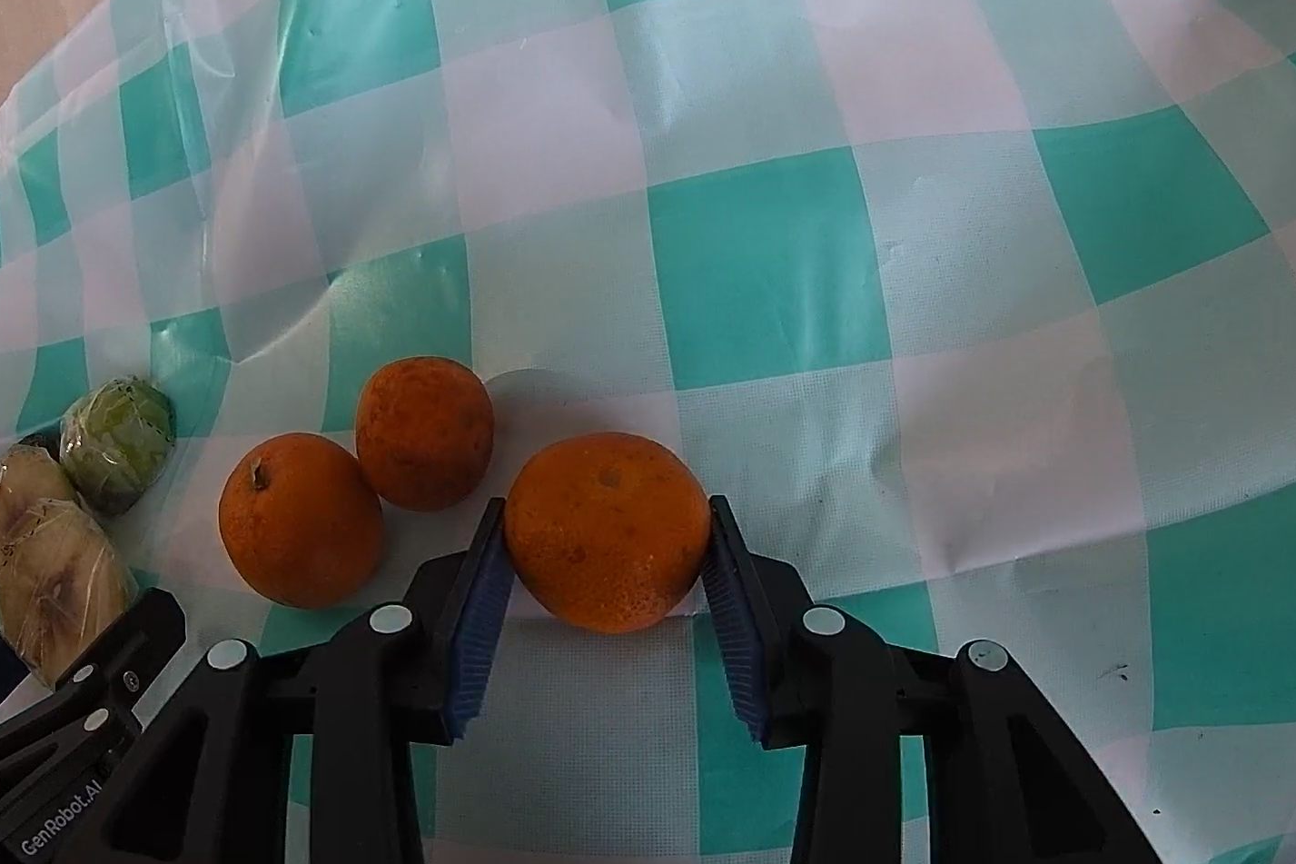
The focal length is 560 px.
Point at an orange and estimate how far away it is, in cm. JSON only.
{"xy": [606, 519], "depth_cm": 9.9}
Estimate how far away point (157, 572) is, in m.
0.136
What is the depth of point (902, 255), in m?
0.126
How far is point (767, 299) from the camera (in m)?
0.136
